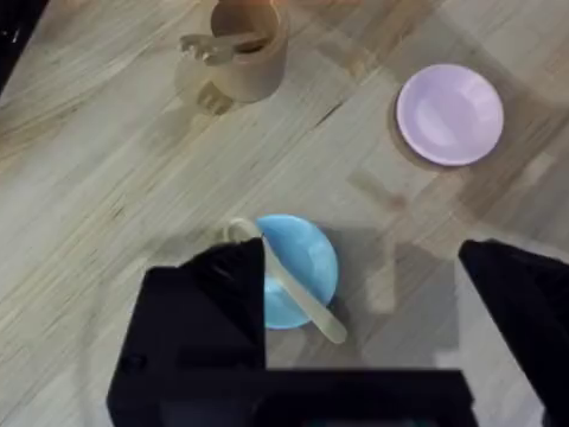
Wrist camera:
Prompt: Would the pink plate at (448, 115) go between two walls 2 inches apart?
(A) No
(B) Yes
Response: (A) No

Prompt: Checking: how far is the fork from my camera right now?
(A) 10.9 inches
(B) 50.2 inches
(C) 23.4 inches
(D) 107.7 inches
Response: (A) 10.9 inches

Prompt: How far does the camera sit from the light-blue plate at (298, 256)?
(A) 5.9 inches
(B) 51.0 inches
(C) 12.1 inches
(D) 24.8 inches
Response: (C) 12.1 inches

